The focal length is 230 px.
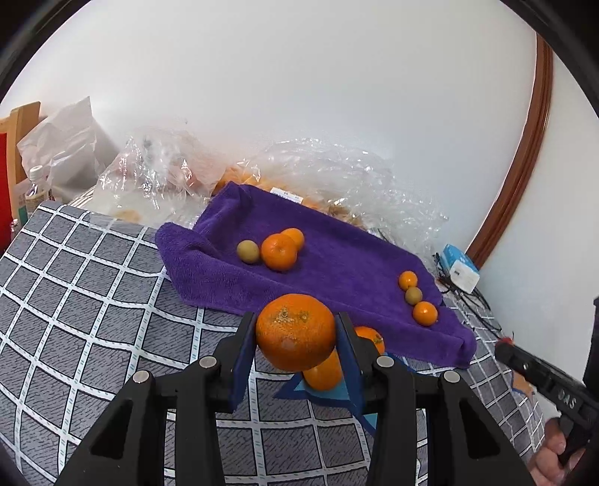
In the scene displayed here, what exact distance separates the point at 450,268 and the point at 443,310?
25.6cm

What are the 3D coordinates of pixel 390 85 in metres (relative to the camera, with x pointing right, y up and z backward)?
(0.203, 0.374, -0.357)

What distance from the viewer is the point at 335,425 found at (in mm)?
137

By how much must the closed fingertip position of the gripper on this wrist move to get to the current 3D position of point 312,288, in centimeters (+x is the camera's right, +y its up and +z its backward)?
(1.9, 0.3, -12.3)

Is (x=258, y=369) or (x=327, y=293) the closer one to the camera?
(x=258, y=369)

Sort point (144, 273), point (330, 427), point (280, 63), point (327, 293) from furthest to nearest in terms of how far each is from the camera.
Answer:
1. point (280, 63)
2. point (327, 293)
3. point (144, 273)
4. point (330, 427)

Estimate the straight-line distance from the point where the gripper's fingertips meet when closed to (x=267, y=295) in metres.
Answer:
0.06

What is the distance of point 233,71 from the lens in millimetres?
330

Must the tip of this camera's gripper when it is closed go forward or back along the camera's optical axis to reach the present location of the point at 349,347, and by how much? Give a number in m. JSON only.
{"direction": "back", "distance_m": 0.043}

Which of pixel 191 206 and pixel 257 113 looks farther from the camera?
pixel 257 113

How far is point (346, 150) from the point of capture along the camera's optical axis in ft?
1.25

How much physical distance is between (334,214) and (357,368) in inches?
14.30

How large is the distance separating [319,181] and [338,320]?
1.189 ft

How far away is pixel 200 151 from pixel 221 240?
20.1 centimetres

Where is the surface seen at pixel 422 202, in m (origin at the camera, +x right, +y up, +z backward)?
(0.273, 0.123, -0.430)

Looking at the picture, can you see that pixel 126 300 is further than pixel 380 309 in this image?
No

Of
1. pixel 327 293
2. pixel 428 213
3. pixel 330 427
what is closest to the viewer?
pixel 330 427

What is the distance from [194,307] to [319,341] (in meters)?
0.12

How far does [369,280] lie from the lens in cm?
31.5

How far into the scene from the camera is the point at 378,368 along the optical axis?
72 millimetres

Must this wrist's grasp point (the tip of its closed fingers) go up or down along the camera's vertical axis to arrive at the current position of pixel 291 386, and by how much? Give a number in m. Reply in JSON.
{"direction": "down", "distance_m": 0.060}

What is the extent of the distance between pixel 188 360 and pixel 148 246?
0.426ft

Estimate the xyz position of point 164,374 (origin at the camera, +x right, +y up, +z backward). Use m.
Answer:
(-0.089, -0.077, -0.123)

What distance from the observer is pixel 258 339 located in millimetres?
104

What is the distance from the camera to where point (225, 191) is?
278 millimetres

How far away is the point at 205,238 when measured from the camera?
189 mm

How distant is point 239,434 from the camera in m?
0.11
